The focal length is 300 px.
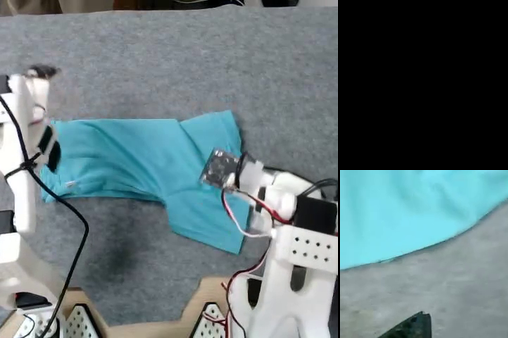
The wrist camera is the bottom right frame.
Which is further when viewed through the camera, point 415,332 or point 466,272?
point 466,272

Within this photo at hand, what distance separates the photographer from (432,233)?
0.211 meters

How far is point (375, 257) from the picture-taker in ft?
0.662

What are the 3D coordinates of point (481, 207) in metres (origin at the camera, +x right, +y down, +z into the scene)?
(0.040, -0.033, 0.212)

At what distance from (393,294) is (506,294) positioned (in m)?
0.089

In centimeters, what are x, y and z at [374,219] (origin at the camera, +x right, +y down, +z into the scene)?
(-3.2, -2.3, 20.6)

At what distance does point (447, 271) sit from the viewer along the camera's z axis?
0.709 ft

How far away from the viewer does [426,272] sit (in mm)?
213

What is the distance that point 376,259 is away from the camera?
0.202m

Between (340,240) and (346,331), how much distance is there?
6.2 centimetres

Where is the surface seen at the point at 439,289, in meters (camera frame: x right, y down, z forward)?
(0.011, 0.025, 0.218)

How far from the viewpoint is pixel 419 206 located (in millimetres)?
212

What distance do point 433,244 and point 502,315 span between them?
84mm

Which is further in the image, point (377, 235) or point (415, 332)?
point (377, 235)

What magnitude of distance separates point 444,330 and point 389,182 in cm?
11.3

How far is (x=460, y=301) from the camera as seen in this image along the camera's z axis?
22.5 cm

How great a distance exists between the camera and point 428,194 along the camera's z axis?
212 mm

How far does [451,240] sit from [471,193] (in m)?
0.035

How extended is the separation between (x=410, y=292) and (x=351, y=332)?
48 millimetres

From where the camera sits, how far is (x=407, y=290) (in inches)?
8.33

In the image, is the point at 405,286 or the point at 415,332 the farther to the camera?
the point at 405,286
